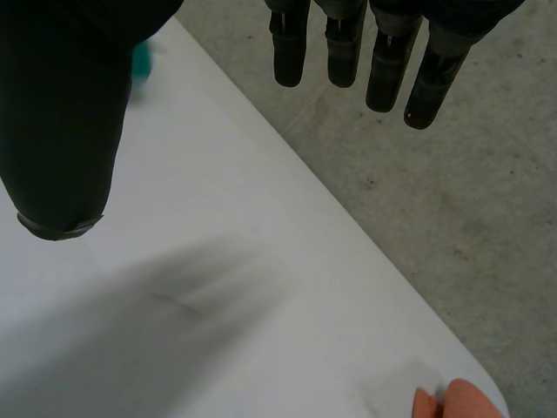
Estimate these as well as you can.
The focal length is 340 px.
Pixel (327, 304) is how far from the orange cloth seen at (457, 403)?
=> 16.5 centimetres
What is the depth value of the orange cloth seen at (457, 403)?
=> 35.5 centimetres
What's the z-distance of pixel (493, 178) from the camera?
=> 58.6 centimetres
